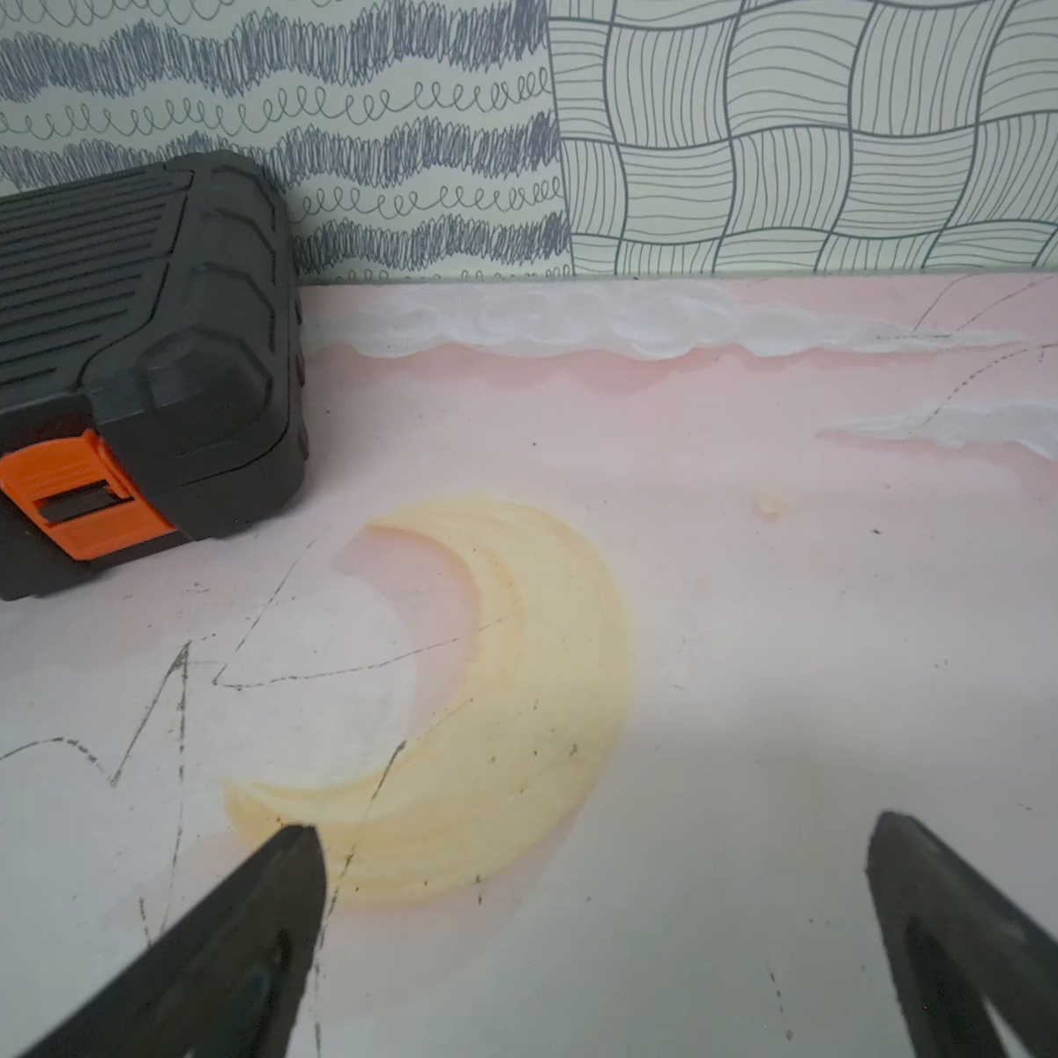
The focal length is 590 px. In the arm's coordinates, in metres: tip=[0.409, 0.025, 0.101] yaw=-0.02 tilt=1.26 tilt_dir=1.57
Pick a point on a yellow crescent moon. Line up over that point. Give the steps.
Yellow crescent moon: at (478, 787)
Spot straight below the gripper: (616, 972)
Error right in the picture: about -0.043 m
Error up in the picture: about 0.045 m
Picture right, in the arm's axes = (cos(yaw), sin(yaw)) = (cos(-0.02), sin(-0.02)) = (1.000, -0.020)
Picture up, in the arm's axes = (-sin(yaw), cos(yaw)) = (0.020, 1.000)
Move = error right * picture right + error up * picture up = -0.043 * (1.000, -0.020) + 0.045 * (0.020, 1.000) = (-0.042, 0.046) m
Goal = tip + move = (0.409, 0.025) + (-0.042, 0.046) = (0.367, 0.071) m
Distance to move = sqrt((-0.042)^2 + 0.046^2) = 0.062 m
Already lined up (within 0.02 m)? 0.062 >= 0.02, so no
